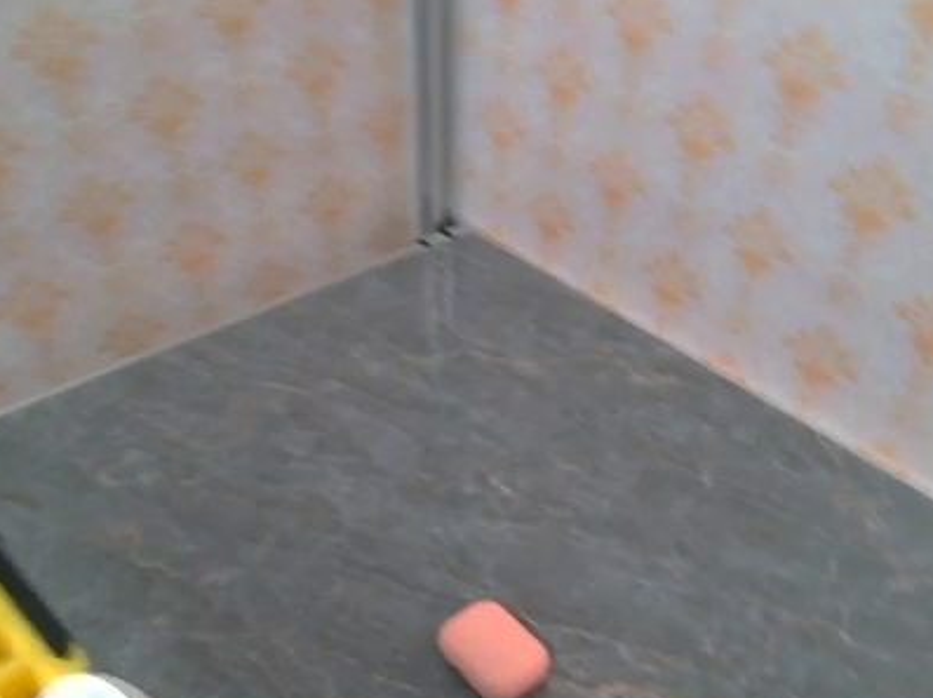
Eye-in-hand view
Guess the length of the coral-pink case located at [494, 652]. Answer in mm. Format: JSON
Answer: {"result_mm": 60}
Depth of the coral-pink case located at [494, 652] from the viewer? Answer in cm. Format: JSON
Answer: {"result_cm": 49.3}
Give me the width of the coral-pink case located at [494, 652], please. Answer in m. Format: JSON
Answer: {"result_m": 0.043}
